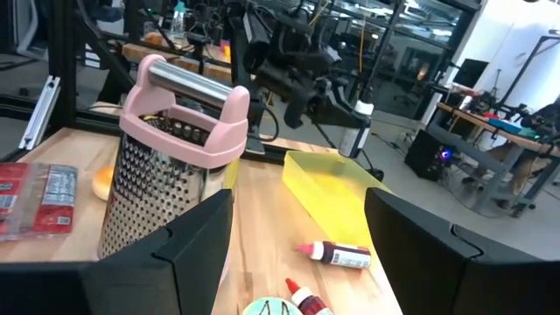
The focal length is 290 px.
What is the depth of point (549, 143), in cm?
272.3
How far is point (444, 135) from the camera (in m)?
3.438
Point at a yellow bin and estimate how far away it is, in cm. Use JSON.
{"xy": [325, 178], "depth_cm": 74.1}
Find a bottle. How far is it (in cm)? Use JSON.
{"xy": [337, 254], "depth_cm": 44.7}
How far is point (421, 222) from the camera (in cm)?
7.6
